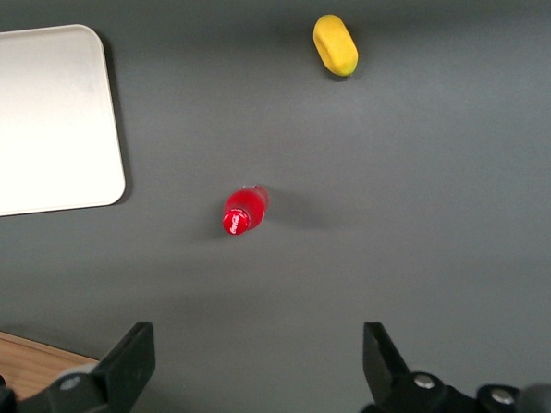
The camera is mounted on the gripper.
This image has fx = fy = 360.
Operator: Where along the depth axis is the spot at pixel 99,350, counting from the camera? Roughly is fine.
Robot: Approximately 595 millimetres.
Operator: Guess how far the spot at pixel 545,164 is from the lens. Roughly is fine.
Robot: It's roughly 544 millimetres from the lens.
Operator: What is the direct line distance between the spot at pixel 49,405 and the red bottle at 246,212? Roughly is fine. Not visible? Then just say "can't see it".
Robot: Just about 333 millimetres.
